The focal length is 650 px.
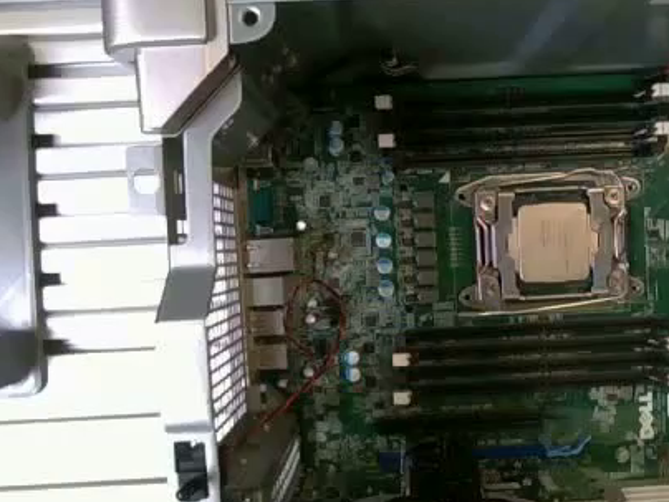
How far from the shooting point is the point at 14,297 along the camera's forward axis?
15.19 inches

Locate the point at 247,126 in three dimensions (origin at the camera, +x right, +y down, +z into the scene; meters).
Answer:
(-0.034, -0.050, 0.267)

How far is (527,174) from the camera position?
1.139 feet

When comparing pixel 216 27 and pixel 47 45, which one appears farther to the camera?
pixel 47 45

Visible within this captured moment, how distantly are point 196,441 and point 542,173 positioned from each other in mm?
231

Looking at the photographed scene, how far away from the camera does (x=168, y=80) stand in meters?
0.217

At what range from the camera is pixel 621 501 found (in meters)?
0.285

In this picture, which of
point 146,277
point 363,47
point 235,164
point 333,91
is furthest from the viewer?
point 146,277

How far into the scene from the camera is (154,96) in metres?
0.218

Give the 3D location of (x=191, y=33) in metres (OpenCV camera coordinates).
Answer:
(-0.045, -0.069, 0.213)

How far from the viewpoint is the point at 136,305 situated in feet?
1.266

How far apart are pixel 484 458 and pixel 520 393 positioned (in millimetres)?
40

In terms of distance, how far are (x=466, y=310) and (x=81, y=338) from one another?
0.728 ft

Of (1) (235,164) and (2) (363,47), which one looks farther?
(1) (235,164)

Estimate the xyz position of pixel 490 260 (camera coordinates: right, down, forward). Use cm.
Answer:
(8.5, 0.5, 34.7)

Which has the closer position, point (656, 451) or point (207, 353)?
point (207, 353)

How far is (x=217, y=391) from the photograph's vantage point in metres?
0.242

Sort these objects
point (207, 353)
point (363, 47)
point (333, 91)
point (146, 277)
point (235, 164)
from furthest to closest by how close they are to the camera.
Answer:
1. point (146, 277)
2. point (333, 91)
3. point (235, 164)
4. point (363, 47)
5. point (207, 353)

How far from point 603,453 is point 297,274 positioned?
0.196m

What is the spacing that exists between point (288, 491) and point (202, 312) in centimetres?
13.0

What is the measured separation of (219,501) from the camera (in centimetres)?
21.5

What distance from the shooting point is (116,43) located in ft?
0.717

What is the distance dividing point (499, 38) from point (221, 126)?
0.131 m
